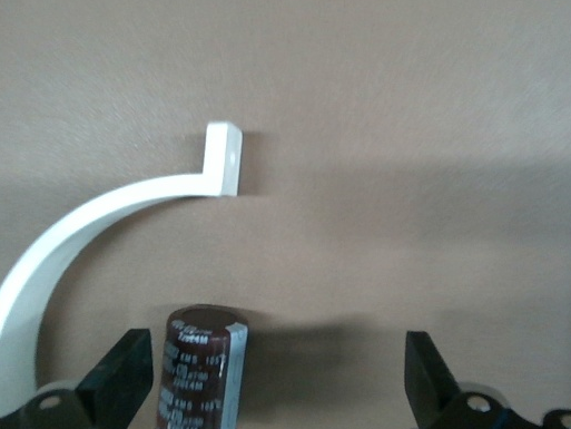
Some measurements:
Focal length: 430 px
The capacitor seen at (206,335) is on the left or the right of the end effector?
It's left for the capacitor.

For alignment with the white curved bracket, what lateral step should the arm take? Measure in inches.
Probably 4.0 inches to the left.

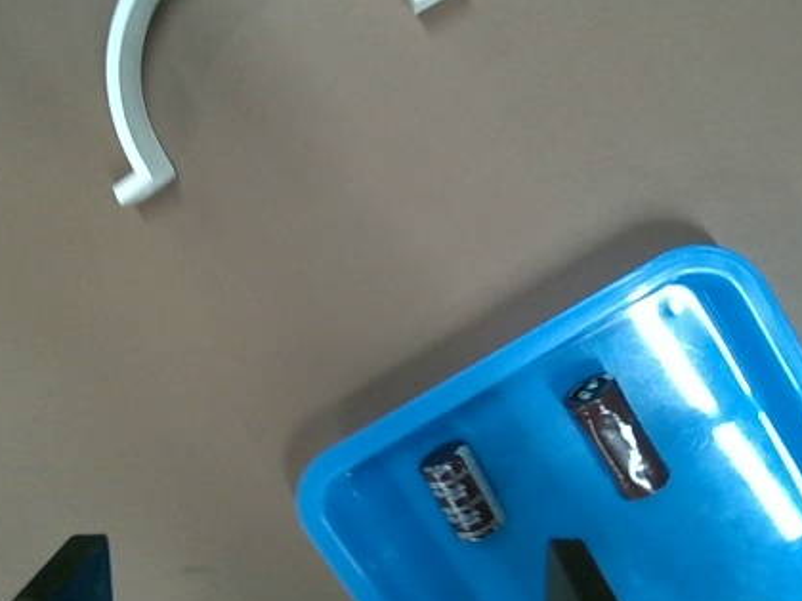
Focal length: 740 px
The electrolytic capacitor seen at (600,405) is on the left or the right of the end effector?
It's right for the electrolytic capacitor seen at (600,405).

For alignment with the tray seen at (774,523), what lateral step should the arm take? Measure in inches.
Probably 9.1 inches to the right.

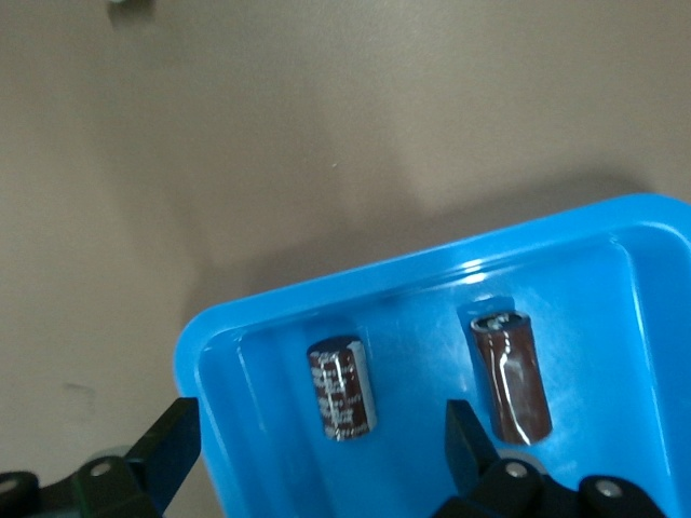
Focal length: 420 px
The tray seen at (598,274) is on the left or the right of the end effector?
It's right for the tray.

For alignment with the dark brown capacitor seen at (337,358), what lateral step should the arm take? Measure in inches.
Probably 0.2 inches to the right.

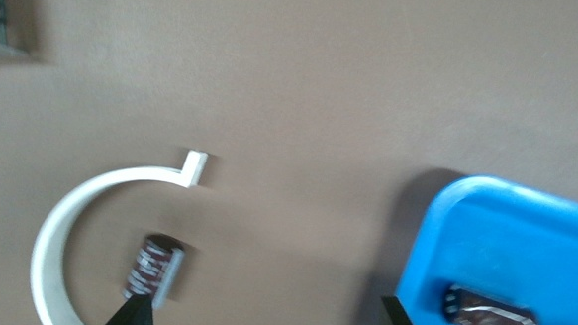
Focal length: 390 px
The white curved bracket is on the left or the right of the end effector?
It's left for the white curved bracket.

